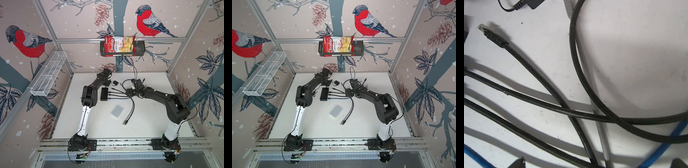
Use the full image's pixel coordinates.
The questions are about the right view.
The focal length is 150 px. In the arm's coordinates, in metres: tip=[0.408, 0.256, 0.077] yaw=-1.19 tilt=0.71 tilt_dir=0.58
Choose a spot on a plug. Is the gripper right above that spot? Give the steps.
Plug: at (485, 28)
Where the gripper would land: (607, 146)
Gap right in the image ≈ -0.152 m
Gap up in the image ≈ 0.132 m
Image right, in the arm's axes = (cos(yaw), sin(yaw)) = (cos(-1.19), sin(-1.19)) = (0.372, -0.928)
Image up, in the arm's axes = (-sin(yaw), cos(yaw)) = (0.928, 0.372)
Move = gap right * image right + gap up * image up = -0.152 * (0.372, -0.928) + 0.132 * (0.928, 0.372) = (0.066, 0.190) m
Goal = tip + move = (0.408, 0.256) + (0.066, 0.190) = (0.474, 0.446) m
Length of the move = sqrt(0.066^2 + 0.190^2) = 0.201 m
Lined up (within 0.02 m)? 0.201 >= 0.02, so no
